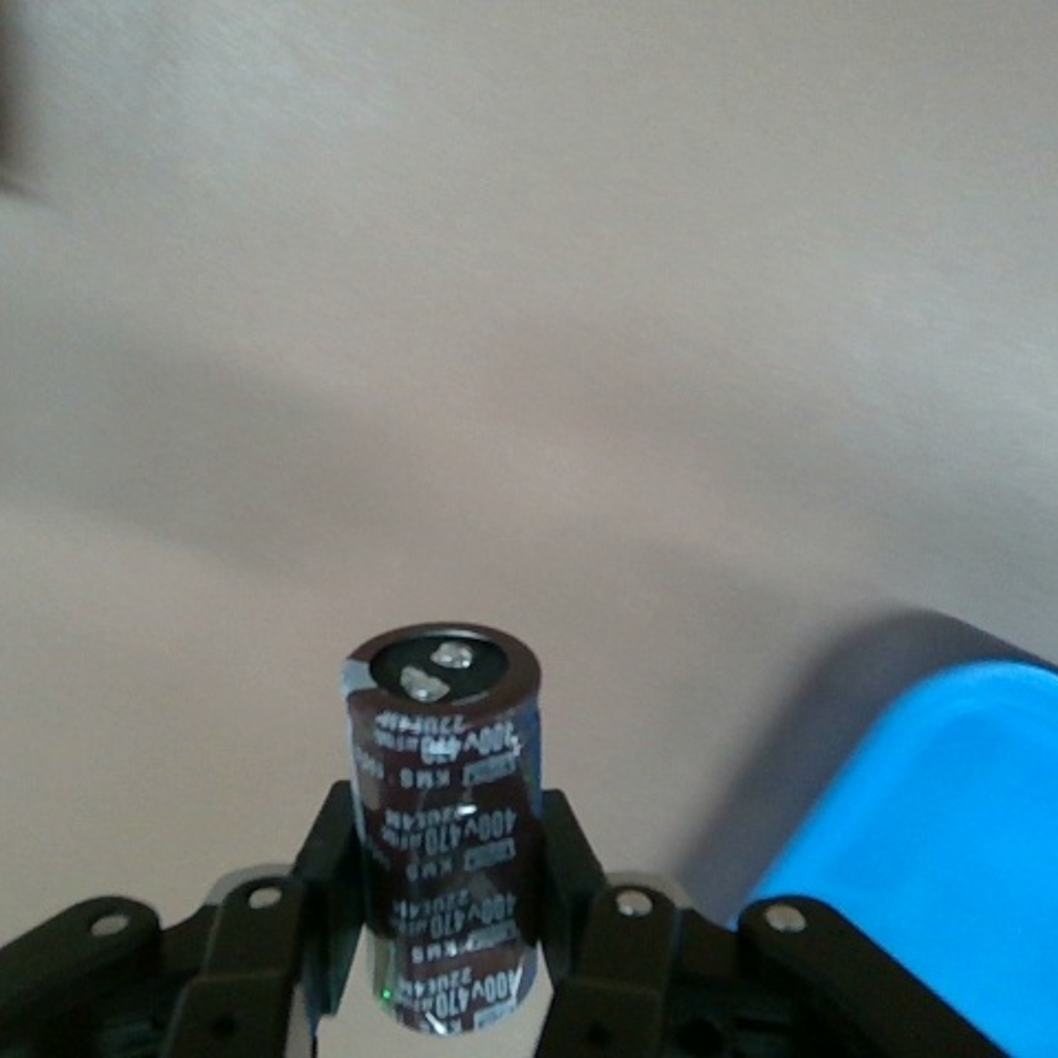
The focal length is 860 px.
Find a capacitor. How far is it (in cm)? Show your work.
Location: (441, 695)
Edge pixels: (358, 830), (541, 826)
Apparent size = √((541 − 358)² + (830 − 826)²) = 183 px
True size ≈ 2.7 cm
Depth = focal length × true size / apparent size = 860 × 2.7 / 183 = 12.7 cm
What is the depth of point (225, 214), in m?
0.249
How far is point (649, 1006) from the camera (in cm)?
8.9
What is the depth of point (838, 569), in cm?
27.7
